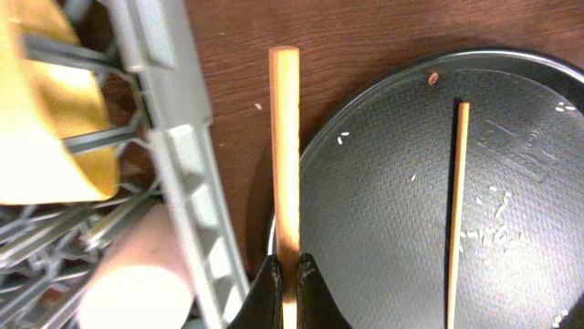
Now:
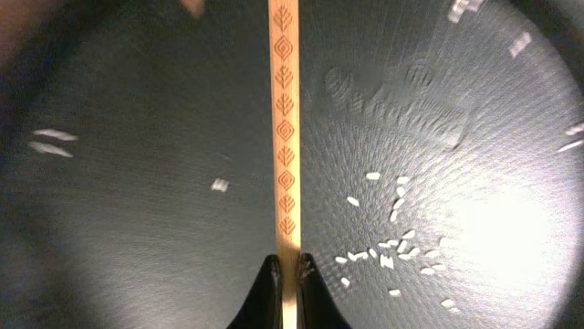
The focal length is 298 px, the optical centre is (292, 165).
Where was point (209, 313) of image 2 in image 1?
[381, 250]
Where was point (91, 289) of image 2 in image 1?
[327, 220]
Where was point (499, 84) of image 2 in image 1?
[570, 153]
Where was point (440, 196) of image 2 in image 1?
[526, 209]
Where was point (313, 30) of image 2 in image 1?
[484, 107]
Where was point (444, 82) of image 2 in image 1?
[542, 146]
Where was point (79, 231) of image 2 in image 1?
[335, 185]
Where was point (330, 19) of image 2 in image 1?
[494, 103]
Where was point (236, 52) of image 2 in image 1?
[445, 110]
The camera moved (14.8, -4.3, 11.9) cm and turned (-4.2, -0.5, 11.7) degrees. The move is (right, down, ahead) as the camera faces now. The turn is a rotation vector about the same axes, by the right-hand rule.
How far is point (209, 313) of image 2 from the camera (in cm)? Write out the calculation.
Match in image 1: (381, 250)
Lens distortion: small
Corrected for the turn = (381, 250) rotated by (4.2, 0.5, -11.7) degrees = (395, 208)
Parallax in x = 395 - 209 = 186 px
Pixels from centre = 395 - 292 = 103 px
Depth = (focal length × move right - pixels from centre × move ahead) / parallax = (298 × 14.8 - 103 × 11.9) / 186 = (4410.4 - 1225.7) / 186 = 3184.7 / 186 = 17.1 cm
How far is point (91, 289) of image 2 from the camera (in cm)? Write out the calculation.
Match in image 1: (327, 220)
Lens distortion: small
Corrected for the turn = (327, 220) rotated by (4.2, 0.5, -11.7) degrees = (337, 189)
Parallax in x = 337 - 91 = 246 px
Pixels from centre = 337 - 292 = 45 px
Depth = (focal length × move right - pixels from centre × move ahead) / parallax = (298 × 14.8 - 45 × 11.9) / 246 = (4410.4 - 535.5) / 246 = 3874.9 / 246 = 15.8 cm
